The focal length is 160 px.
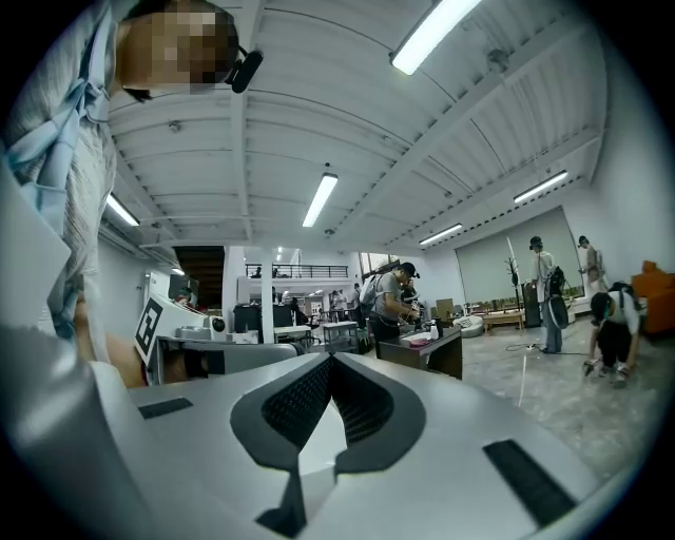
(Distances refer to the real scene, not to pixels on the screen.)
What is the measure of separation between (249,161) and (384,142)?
163.3 cm

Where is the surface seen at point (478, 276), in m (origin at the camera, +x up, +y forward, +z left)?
(-0.093, 3.575, -4.111)

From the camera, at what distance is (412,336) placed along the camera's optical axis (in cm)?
146.0

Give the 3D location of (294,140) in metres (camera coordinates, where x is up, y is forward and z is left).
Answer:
(1.460, 1.420, 0.421)

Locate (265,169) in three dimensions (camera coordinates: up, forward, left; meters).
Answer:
(1.349, 1.744, 0.877)

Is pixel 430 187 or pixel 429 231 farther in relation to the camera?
pixel 429 231

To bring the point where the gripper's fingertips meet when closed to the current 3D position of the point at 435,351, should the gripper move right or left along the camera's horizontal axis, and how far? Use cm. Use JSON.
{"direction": "right", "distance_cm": 119.2}

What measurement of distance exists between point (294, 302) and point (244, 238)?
6.005 ft

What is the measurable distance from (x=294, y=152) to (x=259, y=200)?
109.4 cm

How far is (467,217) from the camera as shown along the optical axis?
10.124ft

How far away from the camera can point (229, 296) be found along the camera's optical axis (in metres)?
3.17

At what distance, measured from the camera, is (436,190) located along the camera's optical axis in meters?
2.30

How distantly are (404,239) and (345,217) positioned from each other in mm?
2035

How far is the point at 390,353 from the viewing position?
1311 millimetres

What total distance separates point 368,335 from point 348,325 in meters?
0.77

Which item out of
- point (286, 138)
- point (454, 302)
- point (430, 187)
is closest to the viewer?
point (286, 138)

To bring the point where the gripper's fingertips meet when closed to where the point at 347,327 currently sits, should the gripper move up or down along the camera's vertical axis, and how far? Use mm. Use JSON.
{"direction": "down", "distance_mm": 1161}

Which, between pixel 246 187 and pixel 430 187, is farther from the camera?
pixel 430 187

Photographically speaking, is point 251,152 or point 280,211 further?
point 280,211

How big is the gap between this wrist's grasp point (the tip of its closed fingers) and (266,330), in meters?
3.29

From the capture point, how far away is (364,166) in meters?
1.85

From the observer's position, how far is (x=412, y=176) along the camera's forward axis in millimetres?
2026

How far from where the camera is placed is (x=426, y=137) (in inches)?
51.30

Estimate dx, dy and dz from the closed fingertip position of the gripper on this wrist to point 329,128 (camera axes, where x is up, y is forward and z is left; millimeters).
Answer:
(1570, 1205, 30)

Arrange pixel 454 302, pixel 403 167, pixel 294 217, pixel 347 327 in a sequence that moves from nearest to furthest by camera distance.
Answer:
pixel 403 167, pixel 294 217, pixel 347 327, pixel 454 302

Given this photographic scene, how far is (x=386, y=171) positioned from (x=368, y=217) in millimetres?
1246

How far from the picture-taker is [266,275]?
3245 millimetres
